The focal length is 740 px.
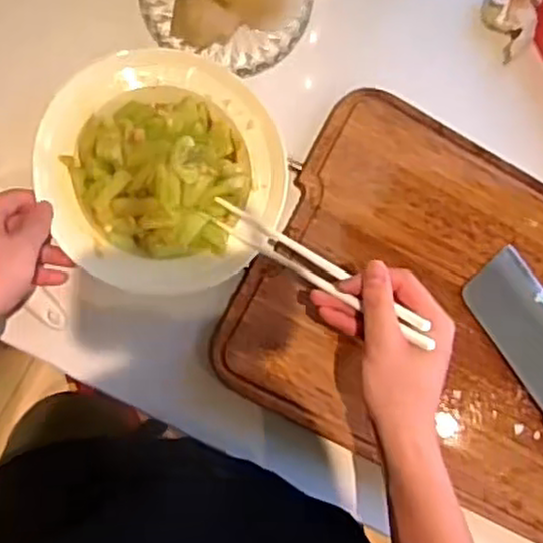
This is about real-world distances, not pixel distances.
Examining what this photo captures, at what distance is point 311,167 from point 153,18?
0.19 m

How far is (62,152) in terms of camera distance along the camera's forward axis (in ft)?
1.97

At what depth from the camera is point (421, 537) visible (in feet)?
1.63

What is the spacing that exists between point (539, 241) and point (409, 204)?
0.13m

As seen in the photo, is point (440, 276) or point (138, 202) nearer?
point (138, 202)

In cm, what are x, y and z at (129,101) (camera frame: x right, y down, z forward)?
(-11.7, -14.1, 61.9)

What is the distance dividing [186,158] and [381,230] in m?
0.18

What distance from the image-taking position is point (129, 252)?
0.61 metres

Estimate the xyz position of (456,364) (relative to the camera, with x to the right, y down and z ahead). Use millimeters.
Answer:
(165, 83, 652)

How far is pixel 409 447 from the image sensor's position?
1.657 ft

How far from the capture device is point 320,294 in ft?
1.85

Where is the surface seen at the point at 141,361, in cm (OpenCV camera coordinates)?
(-11.0, 7.7, 63.6)

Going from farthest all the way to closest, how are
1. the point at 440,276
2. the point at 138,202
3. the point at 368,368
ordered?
the point at 440,276
the point at 138,202
the point at 368,368

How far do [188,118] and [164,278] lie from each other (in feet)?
0.45

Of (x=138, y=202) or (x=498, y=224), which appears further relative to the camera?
(x=498, y=224)

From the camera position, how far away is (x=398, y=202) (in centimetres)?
65.1

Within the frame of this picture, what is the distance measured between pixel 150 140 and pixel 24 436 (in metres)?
0.50

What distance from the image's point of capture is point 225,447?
0.64 m

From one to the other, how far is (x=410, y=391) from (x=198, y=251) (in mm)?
216

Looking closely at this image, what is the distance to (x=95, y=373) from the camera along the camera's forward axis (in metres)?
0.63

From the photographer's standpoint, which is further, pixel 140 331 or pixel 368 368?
pixel 140 331

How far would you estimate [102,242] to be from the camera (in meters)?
0.61

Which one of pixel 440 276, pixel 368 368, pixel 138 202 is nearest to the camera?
pixel 368 368
